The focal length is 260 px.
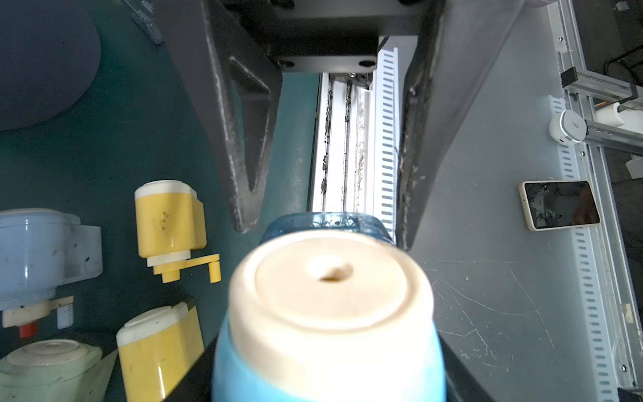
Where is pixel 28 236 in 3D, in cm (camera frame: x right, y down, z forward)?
(-23.4, 2.6, 20.9)

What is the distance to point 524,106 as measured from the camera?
47.2cm

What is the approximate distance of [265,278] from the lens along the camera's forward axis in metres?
0.065

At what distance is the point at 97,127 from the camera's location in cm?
30.4

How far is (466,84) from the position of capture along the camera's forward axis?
7.0 cm

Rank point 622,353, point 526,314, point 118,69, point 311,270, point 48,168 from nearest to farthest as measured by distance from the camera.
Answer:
point 311,270
point 48,168
point 118,69
point 526,314
point 622,353

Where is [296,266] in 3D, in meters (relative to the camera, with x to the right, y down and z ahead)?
(-0.007, 0.016, 0.068)

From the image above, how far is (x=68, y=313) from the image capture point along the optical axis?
25.9 cm

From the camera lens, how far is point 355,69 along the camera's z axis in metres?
0.118

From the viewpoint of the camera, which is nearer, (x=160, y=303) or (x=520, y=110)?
(x=160, y=303)

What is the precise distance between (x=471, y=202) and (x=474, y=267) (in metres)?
0.092

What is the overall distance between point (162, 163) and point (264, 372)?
0.327 m

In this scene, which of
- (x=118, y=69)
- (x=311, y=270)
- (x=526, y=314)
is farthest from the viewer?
(x=526, y=314)

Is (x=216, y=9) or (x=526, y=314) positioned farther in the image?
(x=526, y=314)

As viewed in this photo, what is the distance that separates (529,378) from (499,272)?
13.6 centimetres

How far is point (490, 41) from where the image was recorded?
2.52 inches

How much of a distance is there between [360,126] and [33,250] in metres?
0.369

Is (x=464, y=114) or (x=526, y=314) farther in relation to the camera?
(x=526, y=314)

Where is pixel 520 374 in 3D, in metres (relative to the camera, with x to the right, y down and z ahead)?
(0.281, 0.227, 0.375)

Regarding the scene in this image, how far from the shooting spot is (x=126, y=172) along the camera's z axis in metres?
0.304

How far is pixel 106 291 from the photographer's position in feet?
0.931

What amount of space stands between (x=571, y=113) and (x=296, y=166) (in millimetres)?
510

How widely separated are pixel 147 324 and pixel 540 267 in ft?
1.748
